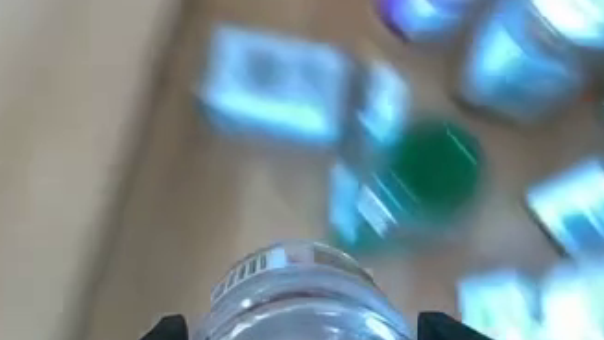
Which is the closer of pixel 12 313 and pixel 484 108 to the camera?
pixel 12 313

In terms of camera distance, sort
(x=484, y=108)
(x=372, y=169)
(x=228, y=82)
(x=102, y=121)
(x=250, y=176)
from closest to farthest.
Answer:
1. (x=372, y=169)
2. (x=102, y=121)
3. (x=228, y=82)
4. (x=250, y=176)
5. (x=484, y=108)

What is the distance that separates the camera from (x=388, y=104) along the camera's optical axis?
1.059 feet

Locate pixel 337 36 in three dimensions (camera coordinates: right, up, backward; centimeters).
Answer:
(2.0, 8.0, -37.8)

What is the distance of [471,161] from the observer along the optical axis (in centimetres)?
24.7

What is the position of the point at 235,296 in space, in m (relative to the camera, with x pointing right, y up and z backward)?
(-0.011, -0.021, -0.096)

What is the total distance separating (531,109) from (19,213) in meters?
0.282

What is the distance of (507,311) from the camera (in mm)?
288

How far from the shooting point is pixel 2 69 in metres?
0.293

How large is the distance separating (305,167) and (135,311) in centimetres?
12.6

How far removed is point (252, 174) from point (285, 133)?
0.106ft

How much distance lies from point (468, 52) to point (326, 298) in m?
0.325

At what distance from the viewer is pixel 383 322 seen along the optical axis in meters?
0.087

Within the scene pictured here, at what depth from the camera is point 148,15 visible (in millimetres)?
311

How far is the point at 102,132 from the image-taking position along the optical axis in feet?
0.953

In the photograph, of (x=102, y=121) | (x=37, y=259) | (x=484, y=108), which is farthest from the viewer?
(x=484, y=108)

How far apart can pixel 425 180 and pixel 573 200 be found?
117 mm

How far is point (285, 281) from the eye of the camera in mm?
95

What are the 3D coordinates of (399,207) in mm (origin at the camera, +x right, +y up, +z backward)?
(38, -15, -239)

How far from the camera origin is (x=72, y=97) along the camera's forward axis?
0.294 metres

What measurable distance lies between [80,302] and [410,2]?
22.6 centimetres

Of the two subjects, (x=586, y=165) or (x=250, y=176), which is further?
(x=586, y=165)
